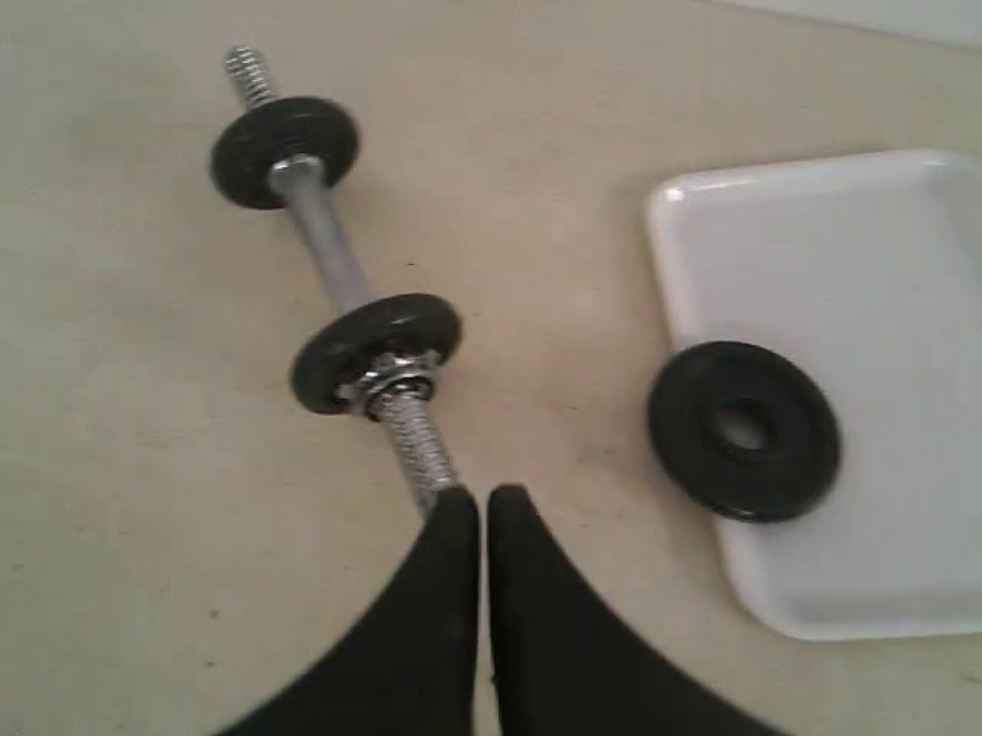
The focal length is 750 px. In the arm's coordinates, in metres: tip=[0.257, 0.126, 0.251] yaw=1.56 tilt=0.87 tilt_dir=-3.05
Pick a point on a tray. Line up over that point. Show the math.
Tray: pixel (860, 261)
Where the gripper would land: (543, 680)
Gap right in the picture ~ 0.190 m
Gap up in the picture ~ 0.222 m
Picture right, in the arm's axes = (cos(yaw), sin(yaw)) = (cos(1.56), sin(1.56)) = (0.011, 1.000)
Picture up, in the arm's axes = (-sin(yaw), cos(yaw)) = (-1.000, 0.011)
Move = gap right * picture right + gap up * picture up = 0.190 * (0.011, 1.000) + 0.222 * (-1.000, 0.011) = (-0.220, 0.192) m
Target = tip + move = (0.257, 0.126) + (-0.220, 0.192) = (0.037, 0.318) m
Length of the move = sqrt((-0.220)**2 + 0.192**2) = 0.292 m
Lined up before the move (within 0.02 m)? 0.292 >= 0.02, so no
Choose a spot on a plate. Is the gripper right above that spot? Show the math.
Plate: pixel (744, 431)
Where the gripper would land: (543, 680)
Gap right in the picture ~ 0.104 m
Gap up in the picture ~ 0.111 m
Picture right, in the arm's axes = (cos(yaw), sin(yaw)) = (cos(1.56), sin(1.56)) = (0.011, 1.000)
Picture up, in the arm's axes = (-sin(yaw), cos(yaw)) = (-1.000, 0.011)
Move = gap right * picture right + gap up * picture up = 0.104 * (0.011, 1.000) + 0.111 * (-1.000, 0.011) = (-0.110, 0.105) m
Target = tip + move = (0.257, 0.126) + (-0.110, 0.105) = (0.147, 0.231) m
Length of the move = sqrt((-0.110)**2 + 0.105**2) = 0.152 m
Lined up (within 0.02 m)? 0.152 >= 0.02, so no
